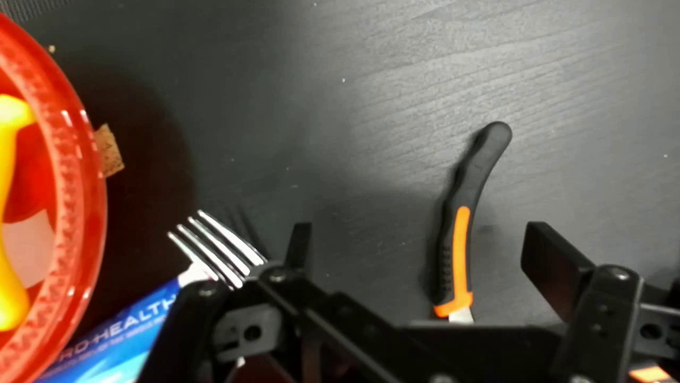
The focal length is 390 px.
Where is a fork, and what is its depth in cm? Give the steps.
Pixel: (215, 249)
Endpoints: (200, 266), (232, 230)
Size in the image = √((232 - 200)² + (266 - 230)²) = 48 px
Actual size ≈ 2.2 cm
Depth = focal length × actual size / size in the image = 390 × 2.2 / 48 = 17.9 cm
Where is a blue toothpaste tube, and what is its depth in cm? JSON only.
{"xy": [102, 358], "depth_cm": 16.8}
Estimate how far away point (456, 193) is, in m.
0.18
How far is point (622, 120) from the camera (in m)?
0.18
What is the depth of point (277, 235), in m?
0.19
